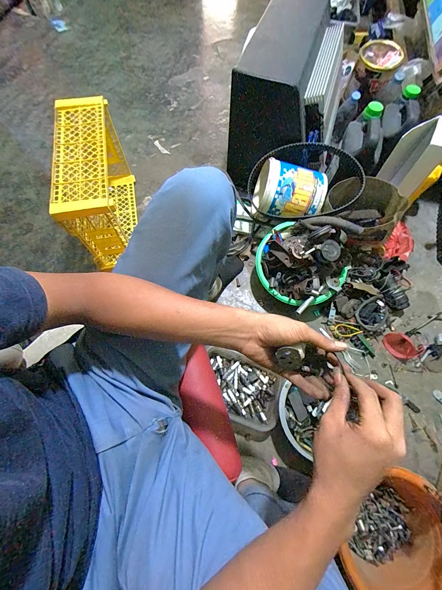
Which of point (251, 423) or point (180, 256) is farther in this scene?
point (251, 423)

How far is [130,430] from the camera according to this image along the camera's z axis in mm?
388

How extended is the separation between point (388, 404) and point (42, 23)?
2.122 meters

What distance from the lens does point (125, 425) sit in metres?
0.391

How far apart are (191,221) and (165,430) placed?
1.105ft

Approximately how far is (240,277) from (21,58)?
4.854 feet

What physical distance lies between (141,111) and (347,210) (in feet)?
3.447

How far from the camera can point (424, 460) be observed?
0.696 m

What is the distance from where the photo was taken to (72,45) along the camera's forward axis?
1.304 metres

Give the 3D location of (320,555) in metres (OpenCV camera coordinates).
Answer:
(0.099, 0.259, 0.249)

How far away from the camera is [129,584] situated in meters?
0.330

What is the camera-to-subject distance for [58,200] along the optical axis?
0.601 m

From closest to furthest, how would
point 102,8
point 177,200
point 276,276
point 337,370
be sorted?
point 337,370
point 177,200
point 276,276
point 102,8

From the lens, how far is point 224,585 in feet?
0.849

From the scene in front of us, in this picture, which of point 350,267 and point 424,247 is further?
point 424,247

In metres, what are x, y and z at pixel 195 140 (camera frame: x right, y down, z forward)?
(-0.115, -0.696, 1.128)

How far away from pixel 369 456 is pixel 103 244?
2.520 feet

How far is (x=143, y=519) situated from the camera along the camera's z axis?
1.173 ft

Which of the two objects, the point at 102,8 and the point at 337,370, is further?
the point at 102,8

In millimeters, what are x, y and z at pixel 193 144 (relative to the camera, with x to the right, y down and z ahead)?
(-123, -674, 1126)

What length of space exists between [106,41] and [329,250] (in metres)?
1.590

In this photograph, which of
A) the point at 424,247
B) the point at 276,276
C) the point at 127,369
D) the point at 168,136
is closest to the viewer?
the point at 127,369

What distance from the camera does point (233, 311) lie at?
1.127 feet
